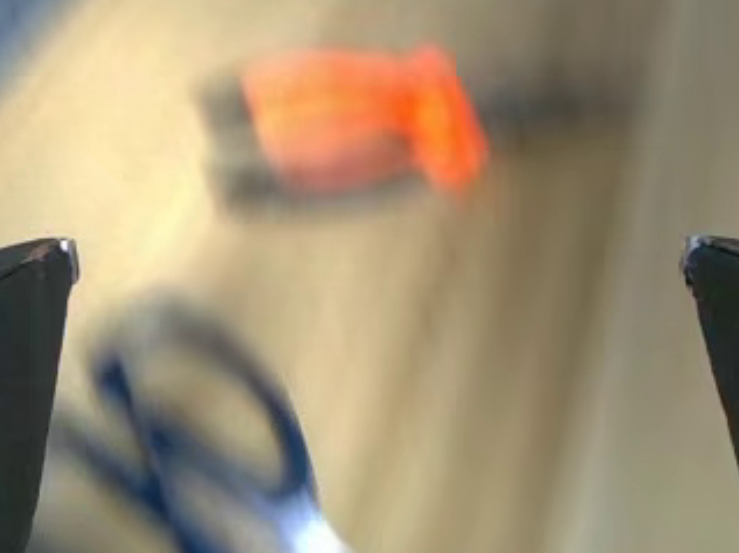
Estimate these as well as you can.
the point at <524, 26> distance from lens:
0.38 metres
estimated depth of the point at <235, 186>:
0.33 metres
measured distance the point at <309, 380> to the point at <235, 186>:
0.08 metres
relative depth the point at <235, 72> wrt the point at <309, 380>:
0.06 metres
